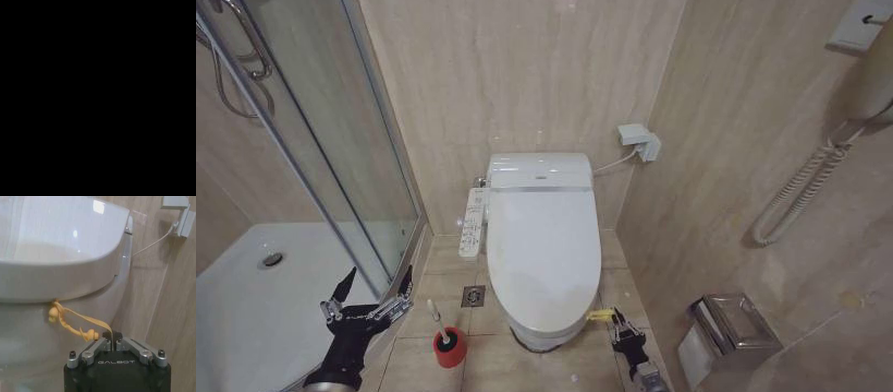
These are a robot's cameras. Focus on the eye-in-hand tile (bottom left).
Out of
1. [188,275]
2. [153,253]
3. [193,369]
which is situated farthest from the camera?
[153,253]

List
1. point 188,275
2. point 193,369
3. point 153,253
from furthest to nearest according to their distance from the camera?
point 153,253, point 188,275, point 193,369

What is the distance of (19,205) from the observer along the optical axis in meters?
0.39

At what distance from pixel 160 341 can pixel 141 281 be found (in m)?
0.27

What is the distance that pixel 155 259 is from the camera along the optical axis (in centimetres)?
74.4

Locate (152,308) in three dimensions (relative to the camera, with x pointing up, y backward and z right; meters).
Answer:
(-0.063, -0.772, 0.329)

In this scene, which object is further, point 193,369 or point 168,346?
point 168,346

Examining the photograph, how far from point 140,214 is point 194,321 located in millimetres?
494

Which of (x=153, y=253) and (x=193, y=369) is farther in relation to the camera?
(x=153, y=253)

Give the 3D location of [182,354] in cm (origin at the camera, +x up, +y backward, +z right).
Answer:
(-17.6, -48.4, 32.9)

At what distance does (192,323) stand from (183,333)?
0.06 metres

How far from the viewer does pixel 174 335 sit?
574 mm

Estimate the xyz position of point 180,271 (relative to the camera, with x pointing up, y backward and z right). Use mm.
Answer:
(86, -636, 416)

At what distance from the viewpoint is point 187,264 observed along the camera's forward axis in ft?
1.92

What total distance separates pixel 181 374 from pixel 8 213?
2.230 ft

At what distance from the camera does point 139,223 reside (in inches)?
28.59

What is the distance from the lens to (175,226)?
0.62 metres

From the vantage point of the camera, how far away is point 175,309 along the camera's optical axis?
0.61 meters

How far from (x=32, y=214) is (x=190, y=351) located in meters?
0.61

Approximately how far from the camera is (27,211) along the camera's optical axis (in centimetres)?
39.2

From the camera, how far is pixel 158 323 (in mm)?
745

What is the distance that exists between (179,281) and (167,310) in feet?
0.44
